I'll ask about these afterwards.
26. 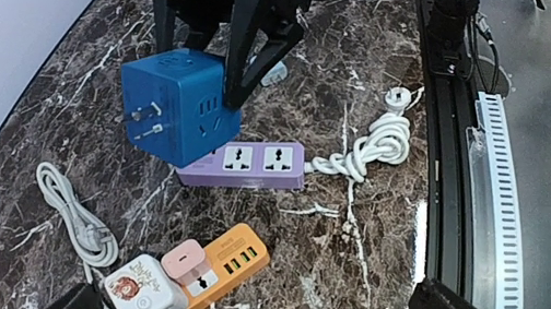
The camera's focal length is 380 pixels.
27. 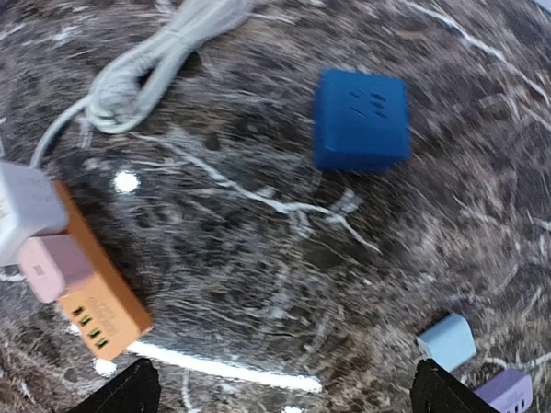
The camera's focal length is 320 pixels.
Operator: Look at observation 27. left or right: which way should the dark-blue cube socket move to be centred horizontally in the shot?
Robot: left
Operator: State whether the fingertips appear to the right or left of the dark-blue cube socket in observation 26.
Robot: right
